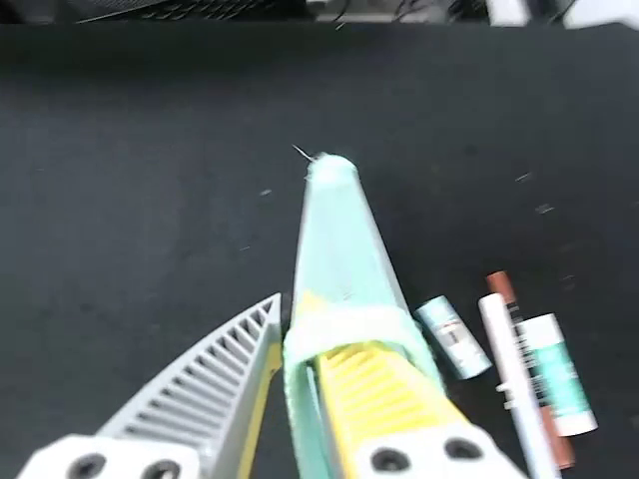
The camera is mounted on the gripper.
Estimate how far from the lens the point at (208,48) is. -> around 444mm
depth of the point at (43,278) -> around 353mm
What's the depth of the point at (592,97) in this frame? -> around 451mm
Quick one: the point at (114,112) nearer the lens than the point at (609,40)? Yes or no? -> yes
Camera-to-point at (137,453) range? -> around 71mm
Estimate the camera's range to the point at (56,233). -> around 367mm
